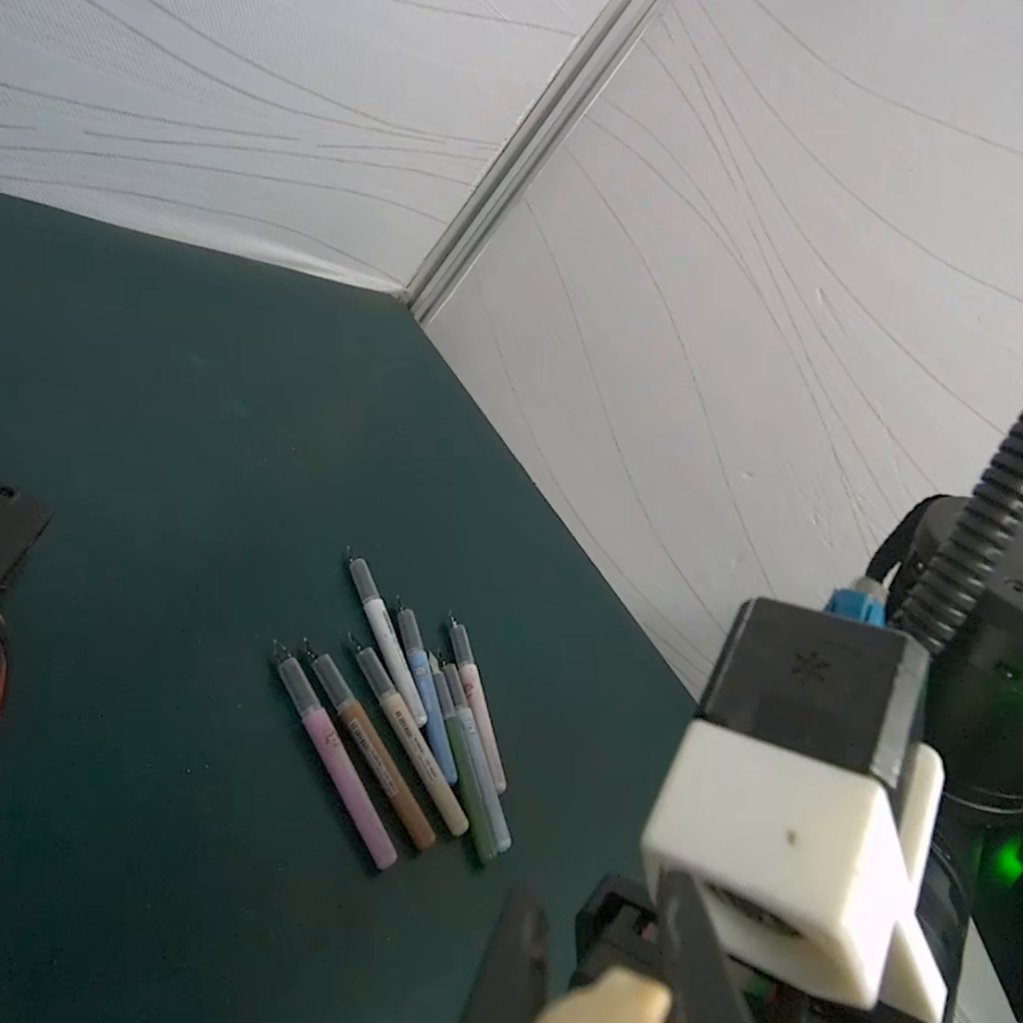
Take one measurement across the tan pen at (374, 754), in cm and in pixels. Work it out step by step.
Actual size ≈ 11.6 cm
Edge pixels: (313, 649), (429, 847)
Apparent size = √((429 - 313)² + (847 - 649)²) = 229 px
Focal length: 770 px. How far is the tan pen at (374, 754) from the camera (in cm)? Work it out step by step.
Distance = focal length × actual size / apparent size = 770 × 11.6 / 229 = 39.0 cm
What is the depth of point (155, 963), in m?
0.282
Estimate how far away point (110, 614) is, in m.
0.359
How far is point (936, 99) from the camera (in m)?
0.642
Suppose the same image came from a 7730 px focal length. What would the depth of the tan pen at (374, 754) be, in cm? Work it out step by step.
Distance = focal length × actual size / apparent size = 7730 × 11.6 / 229 = 391.6 cm
